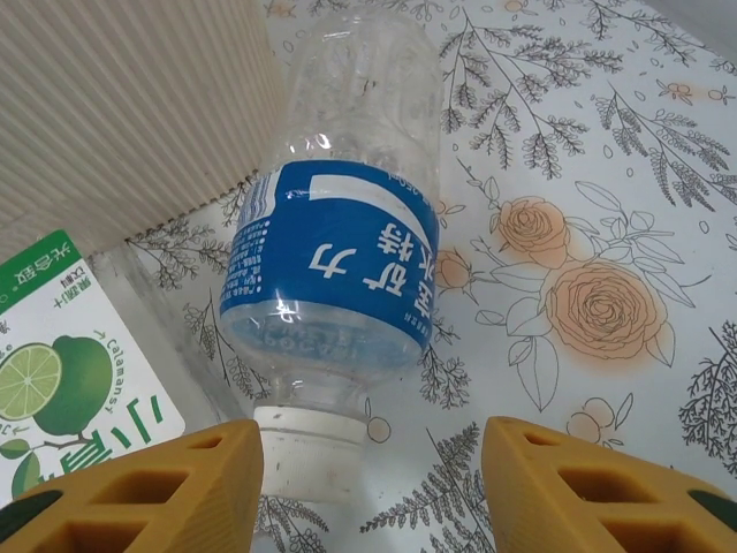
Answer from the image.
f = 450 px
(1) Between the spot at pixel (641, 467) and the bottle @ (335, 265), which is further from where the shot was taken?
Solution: The bottle @ (335, 265)
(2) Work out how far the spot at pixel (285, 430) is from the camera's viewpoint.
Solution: 11.5 cm
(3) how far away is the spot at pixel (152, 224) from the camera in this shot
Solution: 20.3 cm
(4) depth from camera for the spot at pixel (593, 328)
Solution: 16.0 cm
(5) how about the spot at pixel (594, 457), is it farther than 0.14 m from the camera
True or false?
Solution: False
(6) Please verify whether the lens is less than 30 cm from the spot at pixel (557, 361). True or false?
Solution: True
